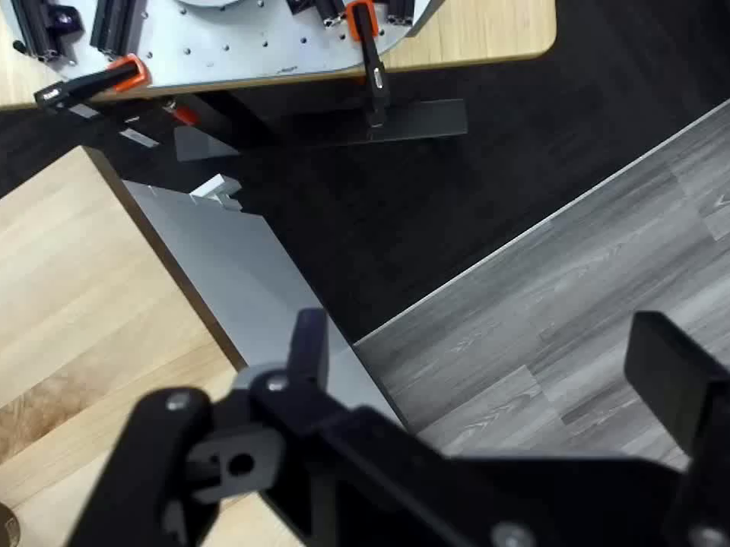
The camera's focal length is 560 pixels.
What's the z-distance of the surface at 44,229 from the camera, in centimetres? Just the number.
49.9

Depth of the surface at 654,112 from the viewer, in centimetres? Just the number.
136.4

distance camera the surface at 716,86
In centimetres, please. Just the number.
135.3

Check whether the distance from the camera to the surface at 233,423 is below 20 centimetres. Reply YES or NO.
YES

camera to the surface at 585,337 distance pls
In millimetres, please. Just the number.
1411

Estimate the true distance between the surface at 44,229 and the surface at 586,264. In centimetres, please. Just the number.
123.0

